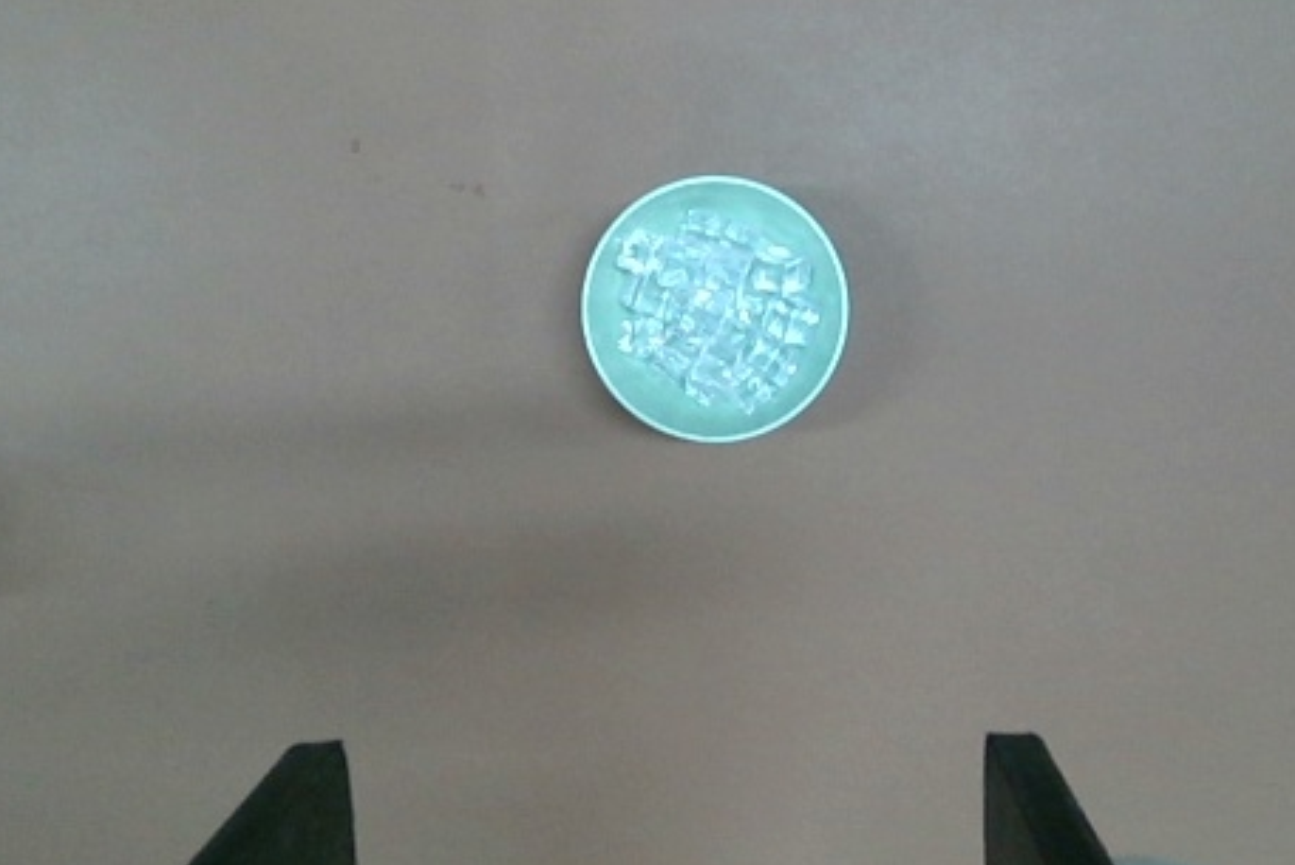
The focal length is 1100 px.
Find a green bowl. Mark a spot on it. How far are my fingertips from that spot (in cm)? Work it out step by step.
Where the fingertips would meet: pixel (668, 758), depth ≈ 16.4 cm
Green bowl: pixel (712, 285), depth ≈ 58.3 cm
Ahead = object depth - fingertip depth = 58.3 - 16.4 = 41.9 cm
Right of the fingertips ≈ -0.4 cm
Down from the fingertips ≈ -9.9 cm
Distance = √(ahead² + right² + down²) = √(41.9² + (-0.4)² + (-9.9)²) = 43.1 cm
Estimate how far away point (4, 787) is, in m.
0.641
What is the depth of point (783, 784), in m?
0.641
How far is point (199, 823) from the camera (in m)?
0.643
